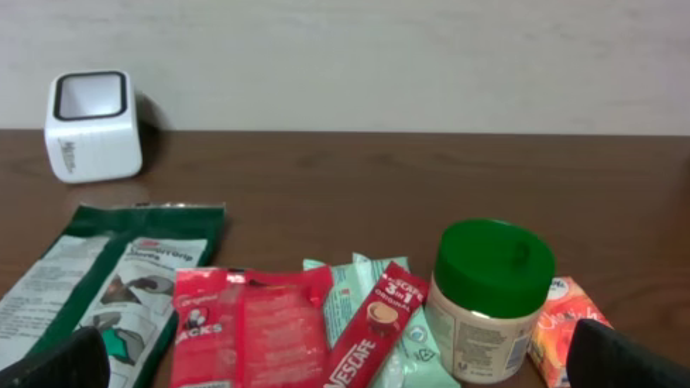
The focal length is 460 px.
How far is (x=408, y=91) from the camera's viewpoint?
59.4 centimetres

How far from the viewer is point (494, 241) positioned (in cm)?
27.1

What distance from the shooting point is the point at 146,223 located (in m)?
0.387

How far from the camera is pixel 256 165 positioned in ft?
1.716

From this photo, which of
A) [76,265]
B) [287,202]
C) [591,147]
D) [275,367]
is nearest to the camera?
[275,367]

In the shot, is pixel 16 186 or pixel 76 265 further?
pixel 16 186

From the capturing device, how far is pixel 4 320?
293 millimetres

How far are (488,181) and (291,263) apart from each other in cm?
25.5

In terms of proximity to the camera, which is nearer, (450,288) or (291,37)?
(450,288)

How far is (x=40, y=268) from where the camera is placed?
34.0 centimetres

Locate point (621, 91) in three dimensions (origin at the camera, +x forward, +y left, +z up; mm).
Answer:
(611, -363, 135)

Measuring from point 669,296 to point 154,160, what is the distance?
51.9cm

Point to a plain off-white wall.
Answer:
(376, 31)

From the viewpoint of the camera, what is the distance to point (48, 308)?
30.4cm

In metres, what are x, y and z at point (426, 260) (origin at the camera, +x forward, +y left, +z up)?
(0.390, -0.069, -0.056)

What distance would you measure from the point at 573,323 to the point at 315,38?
0.414 meters

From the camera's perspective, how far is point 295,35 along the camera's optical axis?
21.64 inches

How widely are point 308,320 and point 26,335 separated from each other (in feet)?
0.596
